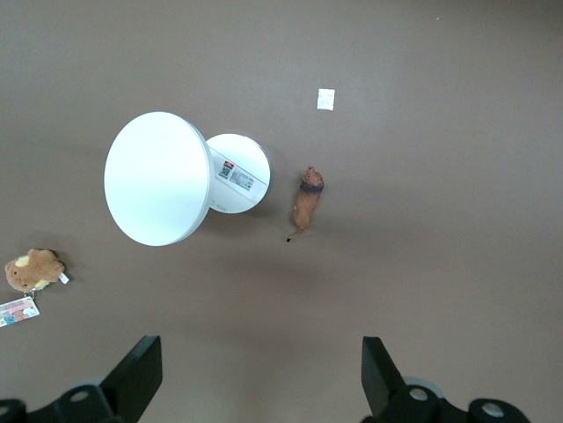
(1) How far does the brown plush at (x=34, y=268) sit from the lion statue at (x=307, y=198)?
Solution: around 454 mm
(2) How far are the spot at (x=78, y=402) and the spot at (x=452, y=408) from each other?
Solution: around 114 mm
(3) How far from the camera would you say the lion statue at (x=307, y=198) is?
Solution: around 484 mm
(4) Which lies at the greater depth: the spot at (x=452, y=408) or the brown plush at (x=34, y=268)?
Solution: the brown plush at (x=34, y=268)
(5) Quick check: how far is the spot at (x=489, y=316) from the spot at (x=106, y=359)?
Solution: around 681 mm
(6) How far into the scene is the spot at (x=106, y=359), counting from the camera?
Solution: around 611 mm
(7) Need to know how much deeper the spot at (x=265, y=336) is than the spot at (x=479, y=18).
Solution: around 110 mm
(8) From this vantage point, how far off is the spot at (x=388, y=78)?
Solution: around 505 mm
